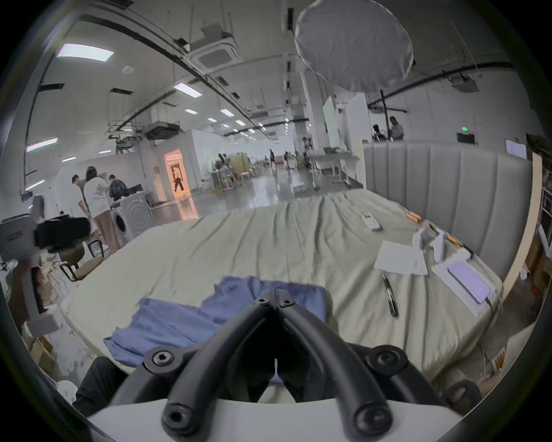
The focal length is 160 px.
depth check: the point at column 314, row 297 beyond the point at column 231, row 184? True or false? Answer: False.
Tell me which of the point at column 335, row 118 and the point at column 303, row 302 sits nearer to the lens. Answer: Closer: the point at column 303, row 302
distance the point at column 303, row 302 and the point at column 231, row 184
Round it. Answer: 638cm or so.
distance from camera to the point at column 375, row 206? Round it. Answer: Roughly 78cm from the viewpoint.
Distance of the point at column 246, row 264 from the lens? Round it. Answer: I'd say 54cm.
